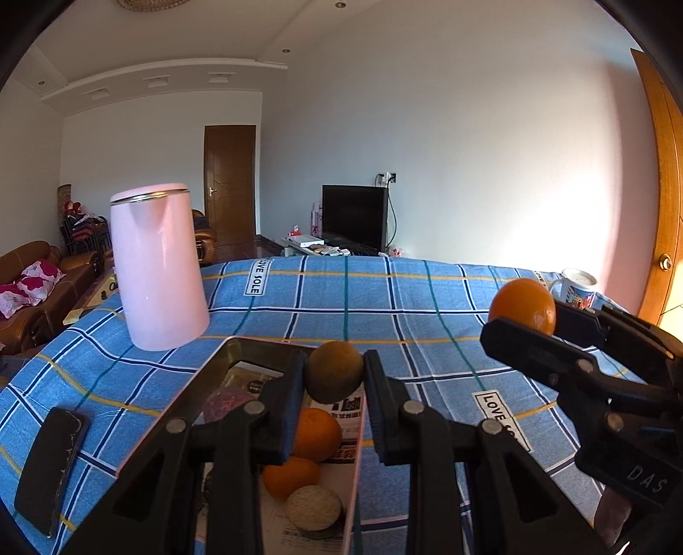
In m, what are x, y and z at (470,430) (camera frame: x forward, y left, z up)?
(0.067, -0.044, -0.044)

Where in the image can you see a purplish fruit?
(226,404)

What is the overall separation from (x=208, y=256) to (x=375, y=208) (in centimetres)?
227.2

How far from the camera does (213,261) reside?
308.3cm

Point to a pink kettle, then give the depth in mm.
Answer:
(158, 269), 269 mm

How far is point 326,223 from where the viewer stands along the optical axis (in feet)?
7.233

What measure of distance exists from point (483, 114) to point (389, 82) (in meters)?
0.830

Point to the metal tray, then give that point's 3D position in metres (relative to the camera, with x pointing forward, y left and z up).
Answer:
(239,348), at (0.267, 0.103, -0.061)

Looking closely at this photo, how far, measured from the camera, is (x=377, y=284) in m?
0.448

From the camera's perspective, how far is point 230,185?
12.521 ft

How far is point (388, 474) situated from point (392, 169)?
183.8cm

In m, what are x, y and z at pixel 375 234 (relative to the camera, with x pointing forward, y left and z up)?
(1.712, -0.280, 0.387)

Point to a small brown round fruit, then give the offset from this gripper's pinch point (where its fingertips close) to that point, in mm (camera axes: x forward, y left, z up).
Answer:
[334, 370], offset (-27, 0, 3)

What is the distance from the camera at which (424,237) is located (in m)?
1.573

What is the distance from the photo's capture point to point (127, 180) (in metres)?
2.721

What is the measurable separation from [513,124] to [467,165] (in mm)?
383

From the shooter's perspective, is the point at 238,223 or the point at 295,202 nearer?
the point at 295,202

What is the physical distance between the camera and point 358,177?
1987 mm

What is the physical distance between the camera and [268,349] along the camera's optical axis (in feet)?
0.858

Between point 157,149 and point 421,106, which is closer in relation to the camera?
point 421,106

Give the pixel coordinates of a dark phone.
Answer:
(51, 465)

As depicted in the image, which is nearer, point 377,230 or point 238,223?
point 377,230

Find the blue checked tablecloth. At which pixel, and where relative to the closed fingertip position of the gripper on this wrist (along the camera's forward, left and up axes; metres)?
[384,308], offset (0.286, -0.082, 0.009)
